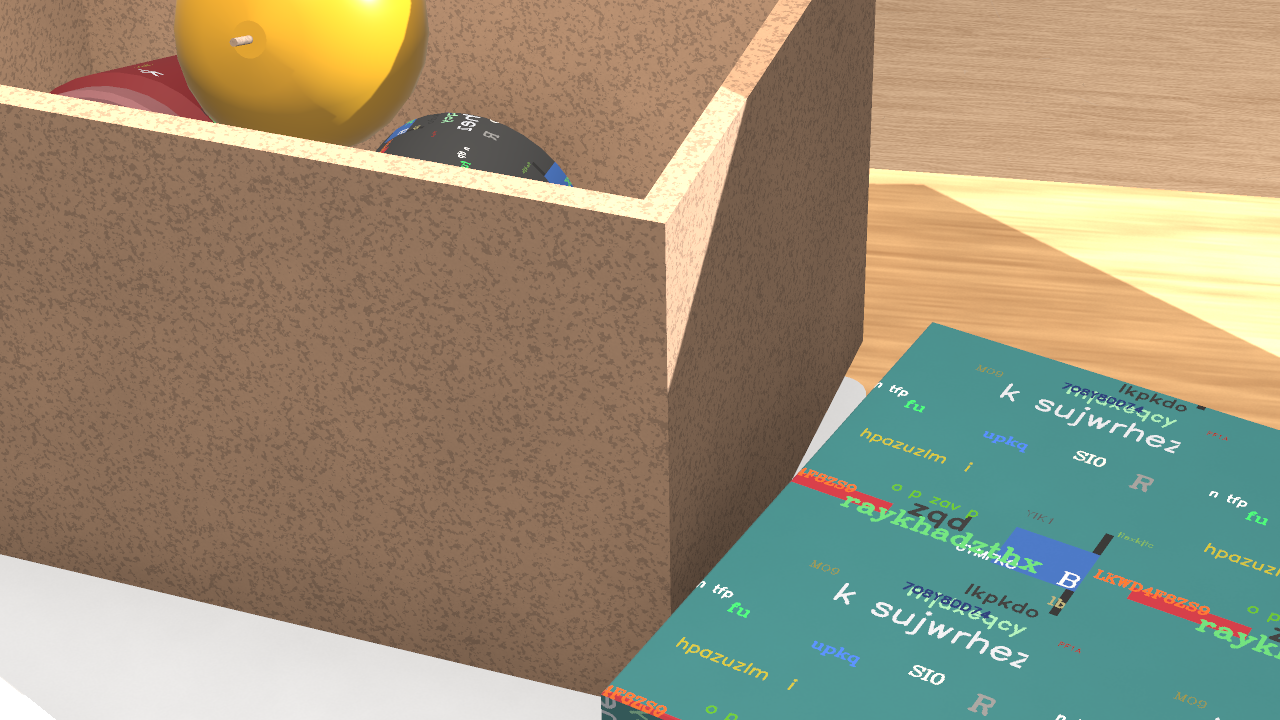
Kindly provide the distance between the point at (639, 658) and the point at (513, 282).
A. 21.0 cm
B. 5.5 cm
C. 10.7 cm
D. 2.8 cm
C
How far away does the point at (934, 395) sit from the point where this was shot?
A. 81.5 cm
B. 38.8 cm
A
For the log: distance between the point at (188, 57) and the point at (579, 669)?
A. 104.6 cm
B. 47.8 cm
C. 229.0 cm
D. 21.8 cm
D
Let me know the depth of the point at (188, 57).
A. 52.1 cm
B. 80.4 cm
B
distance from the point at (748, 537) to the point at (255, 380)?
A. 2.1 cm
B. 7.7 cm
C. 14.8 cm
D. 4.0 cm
C
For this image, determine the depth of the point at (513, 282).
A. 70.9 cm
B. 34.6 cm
A
